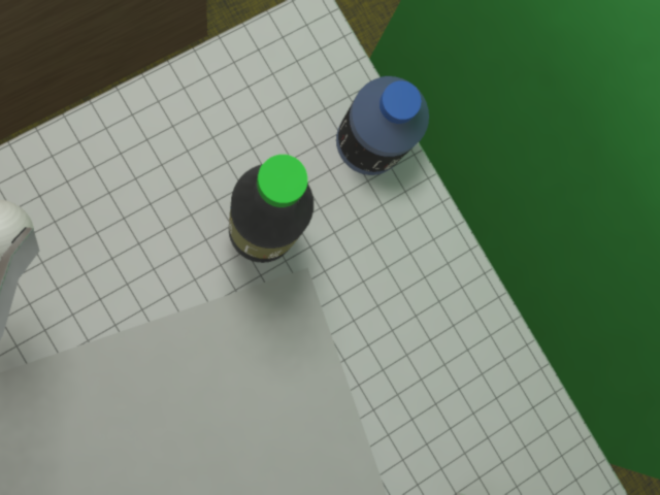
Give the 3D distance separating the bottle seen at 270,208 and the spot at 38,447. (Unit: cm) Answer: 31.5cm
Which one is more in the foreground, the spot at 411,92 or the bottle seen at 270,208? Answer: The bottle seen at 270,208
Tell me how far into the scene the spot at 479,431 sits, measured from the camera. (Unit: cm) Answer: 71.8cm
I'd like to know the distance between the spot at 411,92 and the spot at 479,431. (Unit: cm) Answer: 31.4cm
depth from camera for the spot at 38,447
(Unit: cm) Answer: 66.3cm
